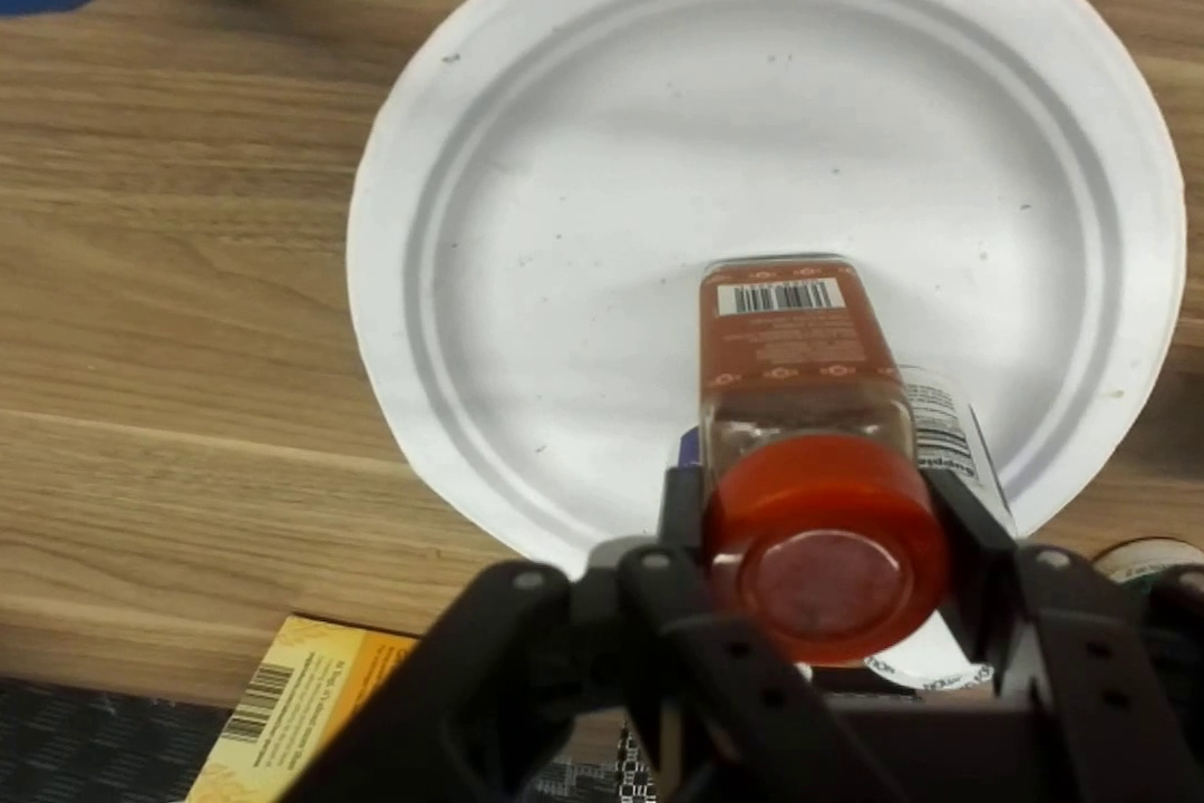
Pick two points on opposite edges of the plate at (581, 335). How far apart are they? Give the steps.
Real size ≈ 21.5 cm
Opposite edges: (348, 286), (1183, 286)
Size in the image = 1183 - 348 = 835 px
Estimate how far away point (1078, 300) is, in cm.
21.1
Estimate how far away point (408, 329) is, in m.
0.23
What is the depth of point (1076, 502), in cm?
26.8
